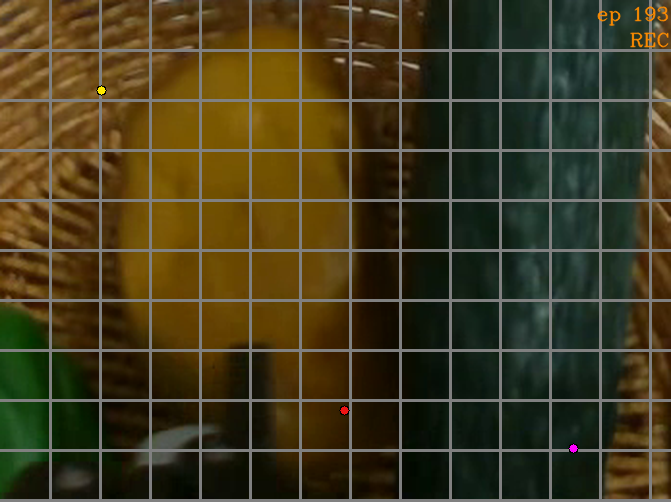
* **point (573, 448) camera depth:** 18 centimetres.
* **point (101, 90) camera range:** 28 centimetres.
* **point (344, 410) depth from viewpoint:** 22 centimetres.
